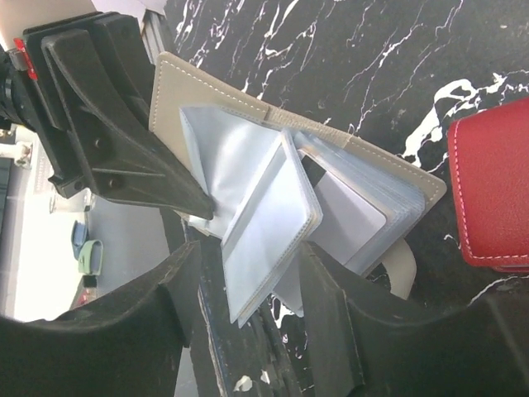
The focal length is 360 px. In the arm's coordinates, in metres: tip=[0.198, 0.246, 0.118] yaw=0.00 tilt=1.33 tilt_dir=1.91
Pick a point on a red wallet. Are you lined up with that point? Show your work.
Red wallet: at (526, 146)
Where the gripper would land if lowered straight down: (283, 251)
Offset right in the picture ≈ 0.083 m
Offset up in the picture ≈ 0.034 m
Picture right, in the arm's axes = (cos(yaw), sin(yaw)) = (cos(0.00), sin(0.00)) = (1.000, 0.000)
Picture up, in the arm's axes = (-sin(yaw), cos(yaw)) = (0.000, 1.000)
Move = offset right · picture right + offset up · picture up = 0.083 · (1.000, 0.000) + 0.034 · (0.000, 1.000) = (0.083, 0.034) m
Target = tip + move = (0.198, 0.246) + (0.083, 0.034) = (0.281, 0.280) m
Distance to move = √(0.083² + 0.034²) = 0.090 m
Lined up (within 0.02 m)? 0.090 ≥ 0.02, so no
